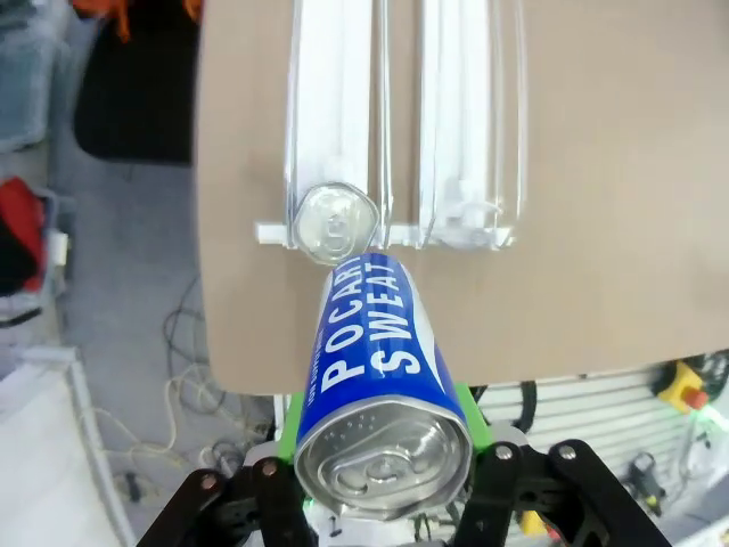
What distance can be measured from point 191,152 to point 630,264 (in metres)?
0.859

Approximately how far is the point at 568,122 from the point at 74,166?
1499mm

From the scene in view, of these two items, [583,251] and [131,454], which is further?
[131,454]

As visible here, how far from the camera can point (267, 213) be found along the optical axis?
0.372 m

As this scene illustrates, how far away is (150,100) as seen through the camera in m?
0.751

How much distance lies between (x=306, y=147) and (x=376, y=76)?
0.310ft

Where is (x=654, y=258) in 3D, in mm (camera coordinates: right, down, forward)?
(355, -47, 435)

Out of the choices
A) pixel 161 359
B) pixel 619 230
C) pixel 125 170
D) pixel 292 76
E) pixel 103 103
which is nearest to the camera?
pixel 292 76

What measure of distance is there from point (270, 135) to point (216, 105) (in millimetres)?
61

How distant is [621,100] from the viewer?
1.247 feet

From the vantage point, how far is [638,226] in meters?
0.421

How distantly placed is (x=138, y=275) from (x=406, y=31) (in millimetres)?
1242

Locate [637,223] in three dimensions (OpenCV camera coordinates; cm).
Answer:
(31.8, -8.6, 42.1)

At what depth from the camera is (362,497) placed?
0.115m

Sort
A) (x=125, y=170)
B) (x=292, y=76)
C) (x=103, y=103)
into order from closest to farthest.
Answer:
(x=292, y=76)
(x=103, y=103)
(x=125, y=170)

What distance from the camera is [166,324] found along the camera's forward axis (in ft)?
4.234

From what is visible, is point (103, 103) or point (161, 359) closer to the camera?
point (103, 103)

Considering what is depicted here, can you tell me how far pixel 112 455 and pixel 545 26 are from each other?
186.0cm

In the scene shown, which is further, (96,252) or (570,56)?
(96,252)

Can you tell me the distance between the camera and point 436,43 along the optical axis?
1.128 feet

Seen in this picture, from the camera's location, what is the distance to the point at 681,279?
44.9 cm

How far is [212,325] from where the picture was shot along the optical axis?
39.2 centimetres

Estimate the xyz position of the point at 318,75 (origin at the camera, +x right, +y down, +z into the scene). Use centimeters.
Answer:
(-5.0, -20.3, 34.2)
